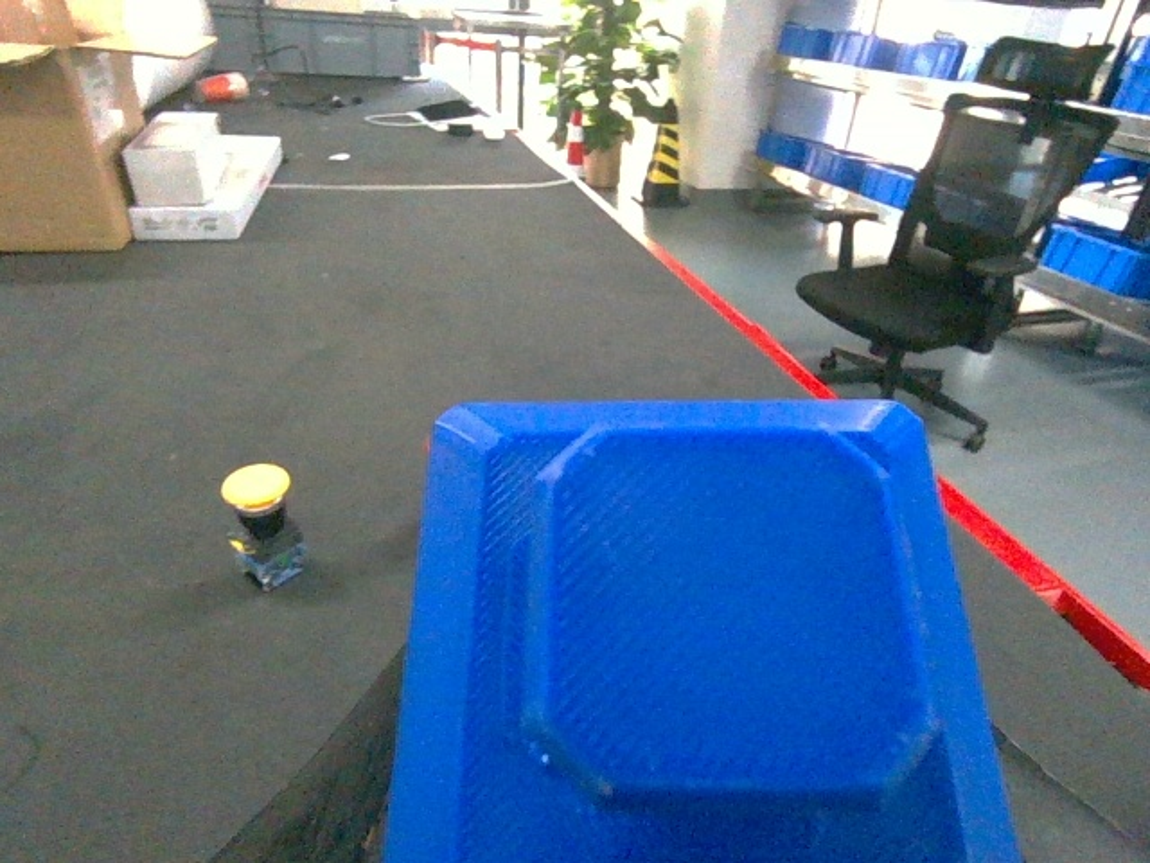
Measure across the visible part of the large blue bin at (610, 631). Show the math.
Real size ≈ 4.9 cm
Opposite edges: (410, 631), (967, 631)
Apparent size = 967 - 410 = 557 px
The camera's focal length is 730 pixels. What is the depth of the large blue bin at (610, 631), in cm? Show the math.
Distance from the camera = focal length · real size / apparent size = 730 · 4.9 / 557 = 6.4 cm
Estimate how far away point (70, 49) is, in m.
0.875
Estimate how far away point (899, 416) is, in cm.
6.9
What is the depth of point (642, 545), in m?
0.064
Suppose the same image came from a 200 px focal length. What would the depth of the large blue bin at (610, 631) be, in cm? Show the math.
Distance from the camera = focal length · real size / apparent size = 200 · 4.9 / 557 = 1.8 cm
